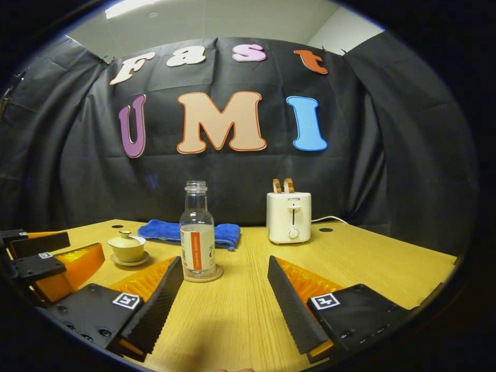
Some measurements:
To bring the teacup to the round coaster at (218, 274), is the motion to the right or to the left in the image? Answer in JSON. -> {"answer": "right"}
Given a maximum jaw aperture of 0.04 metres, is the bottle too wide to be grasped between the jaws? Answer in JSON. -> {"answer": true}
Relative to the round coaster at (218, 274), is the white toaster farther from or closer to the camera? Answer in JSON. -> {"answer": "farther"}
Taking the white toaster as the fixed target, in which direction, right or left, must the bottle travel within the frame? Answer in JSON. -> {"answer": "right"}
Judging by depth from the camera, is the white toaster closer or farther than the bottle? Answer in JSON. -> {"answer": "farther"}
